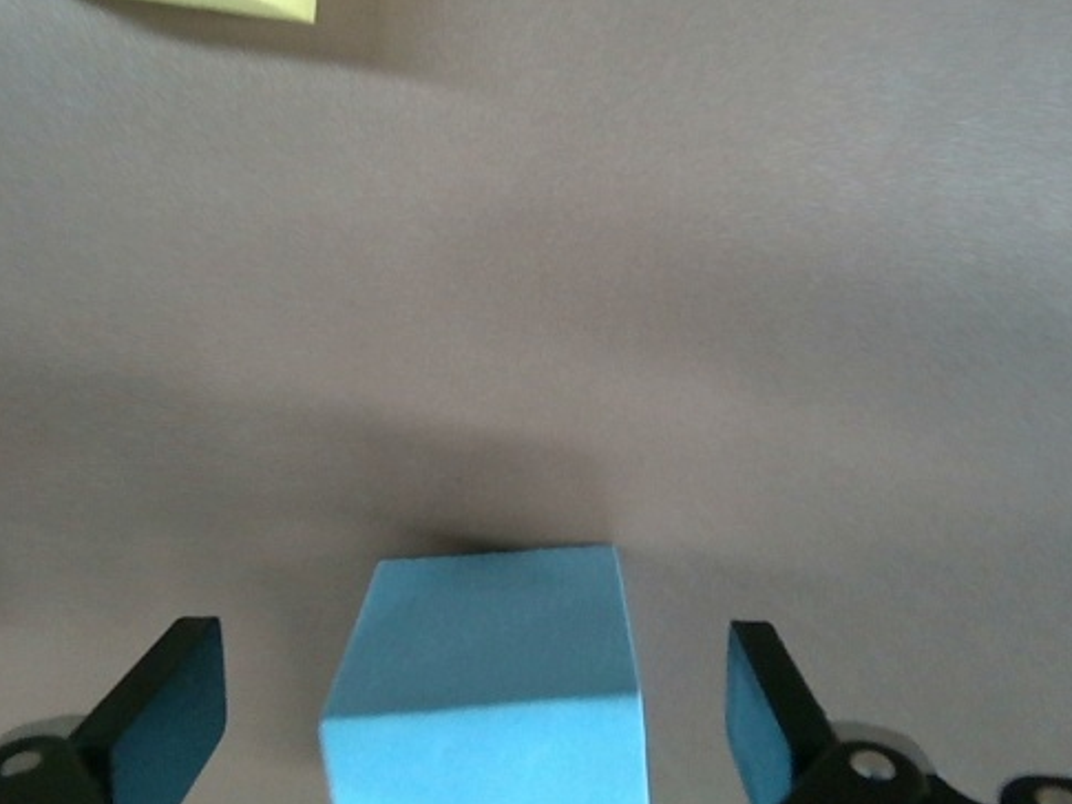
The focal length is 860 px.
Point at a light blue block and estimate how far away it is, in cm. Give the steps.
Position in the image: (485, 712)
Opposite edges: (320, 725), (640, 704)
Apparent span = √((640 - 320)² + (725 - 704)²) = 321 px
True span ≈ 5.9 cm
Distance from the camera = focal length · true span / apparent span = 860 · 5.9 / 321 = 15.8 cm
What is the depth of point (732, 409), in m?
0.202
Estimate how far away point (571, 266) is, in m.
0.194
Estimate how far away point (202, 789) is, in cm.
23.2
